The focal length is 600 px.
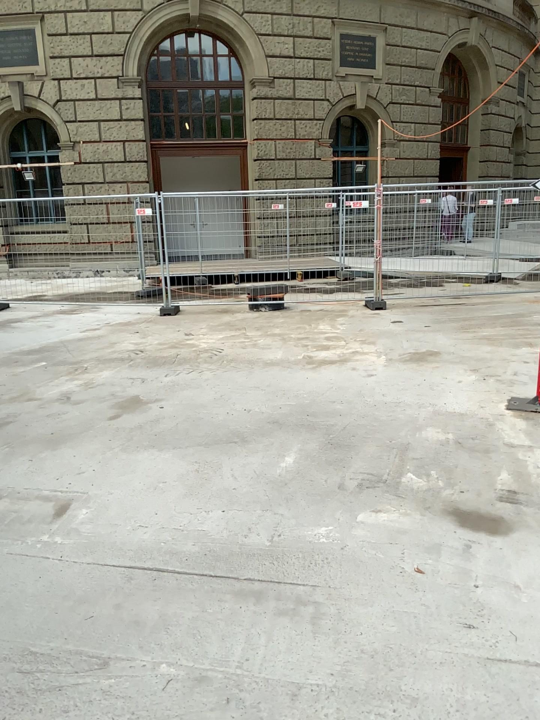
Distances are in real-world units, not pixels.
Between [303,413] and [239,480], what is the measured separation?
4.17ft

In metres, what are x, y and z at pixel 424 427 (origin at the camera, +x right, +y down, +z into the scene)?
(1.08, 0.49, 4.18)

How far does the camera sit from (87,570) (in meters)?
2.50

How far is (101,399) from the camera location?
491 centimetres

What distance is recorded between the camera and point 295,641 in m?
2.06

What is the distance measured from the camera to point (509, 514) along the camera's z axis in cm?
293

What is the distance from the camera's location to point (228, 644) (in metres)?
2.06

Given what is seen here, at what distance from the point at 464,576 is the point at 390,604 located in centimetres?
38

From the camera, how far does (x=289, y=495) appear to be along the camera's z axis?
125 inches

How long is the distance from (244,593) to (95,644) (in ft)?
1.88

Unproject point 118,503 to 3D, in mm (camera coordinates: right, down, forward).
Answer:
(-795, 757, 3102)

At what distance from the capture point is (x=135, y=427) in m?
4.28

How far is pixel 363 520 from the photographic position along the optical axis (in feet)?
9.45

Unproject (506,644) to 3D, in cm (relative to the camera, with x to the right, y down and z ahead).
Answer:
(80, 97, 203)

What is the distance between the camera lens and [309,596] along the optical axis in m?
2.30

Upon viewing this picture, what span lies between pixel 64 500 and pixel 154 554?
794mm

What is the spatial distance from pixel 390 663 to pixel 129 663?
0.86 m
